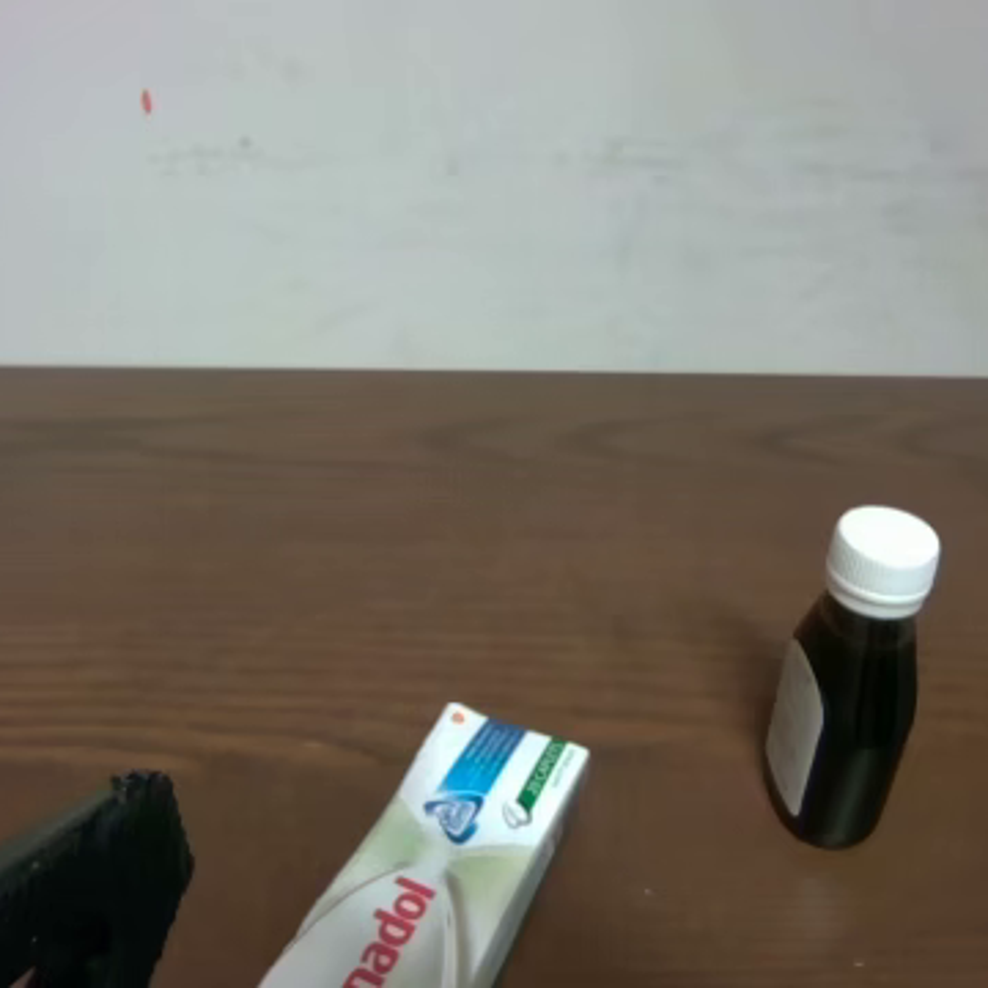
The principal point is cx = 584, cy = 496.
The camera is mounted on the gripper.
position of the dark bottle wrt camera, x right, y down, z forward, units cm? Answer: [7.7, 6.1, 26.6]
